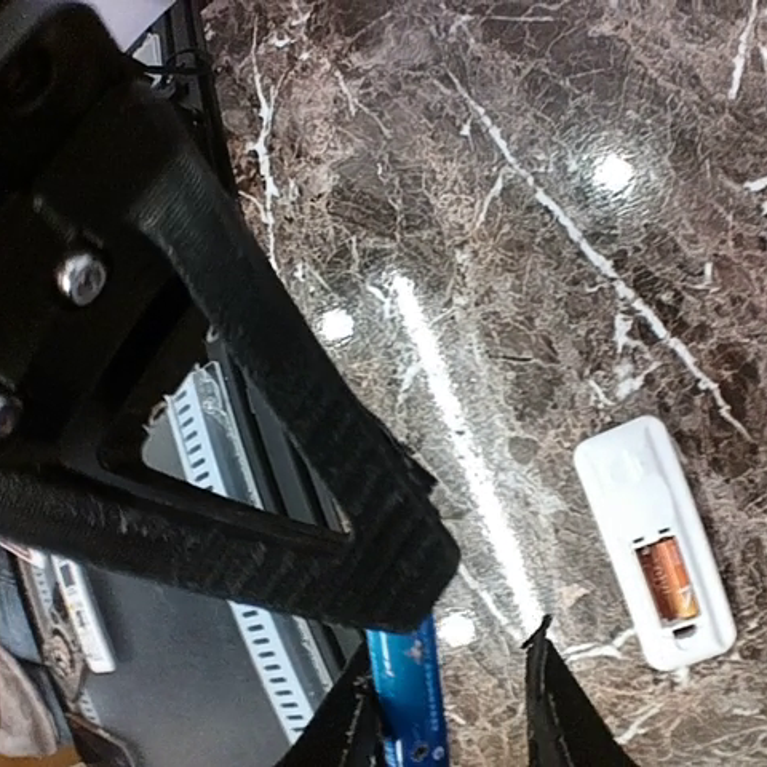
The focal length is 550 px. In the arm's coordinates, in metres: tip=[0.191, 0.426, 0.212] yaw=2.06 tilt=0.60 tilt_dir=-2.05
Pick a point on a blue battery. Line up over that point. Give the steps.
Blue battery: at (406, 663)
Where the gripper would land: (455, 662)
Offset right in the picture ≈ 0.002 m
Offset up in the picture ≈ 0.012 m
Picture right, in the arm's axes = (cos(yaw), sin(yaw)) = (cos(2.06), sin(2.06)) = (-0.470, 0.883)
Picture up, in the arm's axes = (-sin(yaw), cos(yaw)) = (-0.883, -0.470)
Move = offset right * picture right + offset up * picture up = 0.002 * (-0.470, 0.883) + 0.012 * (-0.883, -0.470) = (-0.012, -0.004) m
New position = tip + move = (0.191, 0.426) + (-0.012, -0.004) = (0.179, 0.422) m
Distance to move = sqrt((-0.012)^2 + (-0.004)^2) = 0.013 m
Lined up to begin with (within 0.02 m)? 0.013 < 0.02, so yes
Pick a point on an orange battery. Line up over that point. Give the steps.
Orange battery: at (662, 560)
Where the gripper would land: (455, 662)
Offset right in the picture ≈ 0.038 m
Offset up in the picture ≈ -0.028 m (as if seen from straight overhead; perspective puts the point's pixel above the landing spot)
Picture right, in the arm's axes = (cos(yaw), sin(yaw)) = (cos(2.06), sin(2.06)) = (-0.470, 0.883)
Picture up, in the arm's axes = (-sin(yaw), cos(yaw)) = (-0.883, -0.470)
Move = offset right * picture right + offset up * picture up = 0.038 * (-0.470, 0.883) + (-0.028) * (-0.883, -0.470) = (0.007, 0.047) m
New position = tip + move = (0.191, 0.426) + (0.007, 0.047) = (0.198, 0.473) m
Distance to move = sqrt(0.007^2 + 0.047^2) = 0.048 m
Lined up to begin with (within 0.02 m)? 0.048 >= 0.02, so no
